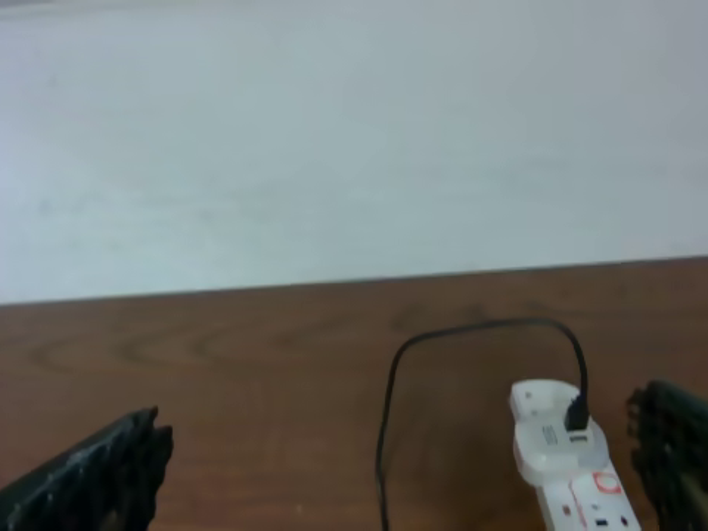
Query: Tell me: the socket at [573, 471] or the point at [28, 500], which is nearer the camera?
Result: point at [28, 500]
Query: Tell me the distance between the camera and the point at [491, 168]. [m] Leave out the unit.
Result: 0.549
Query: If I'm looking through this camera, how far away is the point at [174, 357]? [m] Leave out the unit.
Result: 0.572
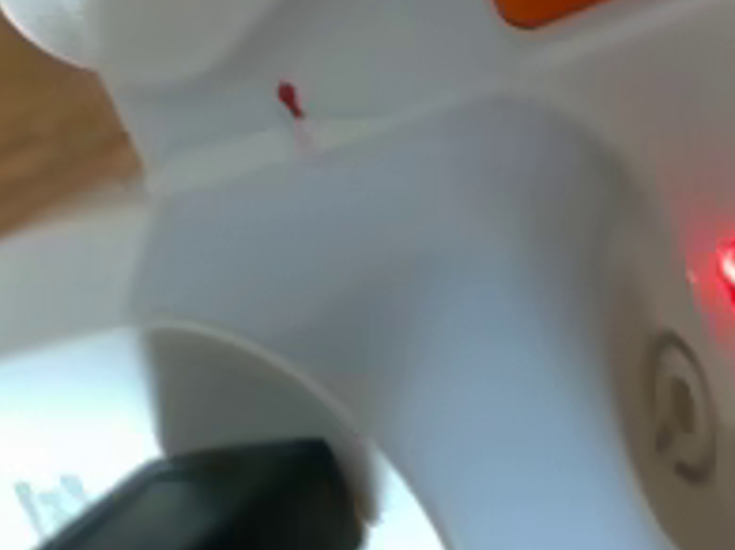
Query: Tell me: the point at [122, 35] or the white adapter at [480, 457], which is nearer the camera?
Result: white adapter at [480, 457]
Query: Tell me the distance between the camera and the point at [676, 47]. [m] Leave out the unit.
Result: 0.092
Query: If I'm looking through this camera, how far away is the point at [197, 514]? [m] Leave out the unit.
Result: 0.070
